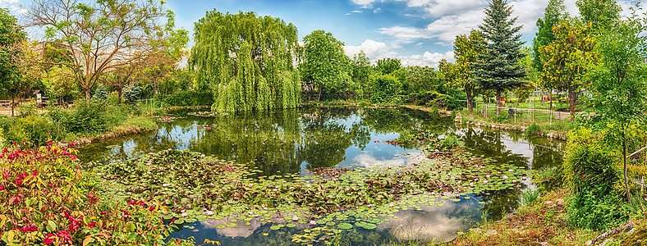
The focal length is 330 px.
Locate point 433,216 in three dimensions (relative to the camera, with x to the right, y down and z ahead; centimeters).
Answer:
(171, 146, 506)

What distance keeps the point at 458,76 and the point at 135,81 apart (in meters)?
27.4

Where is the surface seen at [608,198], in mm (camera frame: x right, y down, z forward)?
(3315, 873, 3791)

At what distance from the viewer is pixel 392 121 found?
61.4ft

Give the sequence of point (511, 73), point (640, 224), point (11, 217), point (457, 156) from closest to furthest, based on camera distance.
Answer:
1. point (11, 217)
2. point (640, 224)
3. point (457, 156)
4. point (511, 73)

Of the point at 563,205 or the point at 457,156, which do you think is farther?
the point at 457,156

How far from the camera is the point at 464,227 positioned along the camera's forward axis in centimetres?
472

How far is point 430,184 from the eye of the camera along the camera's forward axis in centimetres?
650

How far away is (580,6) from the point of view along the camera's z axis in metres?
20.8

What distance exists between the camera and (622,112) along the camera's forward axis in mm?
3408

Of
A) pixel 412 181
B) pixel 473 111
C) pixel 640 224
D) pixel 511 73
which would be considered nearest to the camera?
pixel 640 224

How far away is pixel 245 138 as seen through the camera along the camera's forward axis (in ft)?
41.9

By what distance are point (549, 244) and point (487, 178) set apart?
12.0 feet

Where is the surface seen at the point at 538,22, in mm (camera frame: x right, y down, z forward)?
(19588, -9176, 29766)

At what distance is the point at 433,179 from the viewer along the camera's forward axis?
6.87m

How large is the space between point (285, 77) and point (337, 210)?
21580mm

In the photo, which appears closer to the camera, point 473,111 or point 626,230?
point 626,230

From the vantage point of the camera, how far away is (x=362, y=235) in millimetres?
4438

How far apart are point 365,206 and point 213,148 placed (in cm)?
695

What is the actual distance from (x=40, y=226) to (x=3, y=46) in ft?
58.1

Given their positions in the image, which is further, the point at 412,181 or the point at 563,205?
the point at 412,181

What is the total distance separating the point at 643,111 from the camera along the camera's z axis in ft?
11.6

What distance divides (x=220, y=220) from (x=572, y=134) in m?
5.18
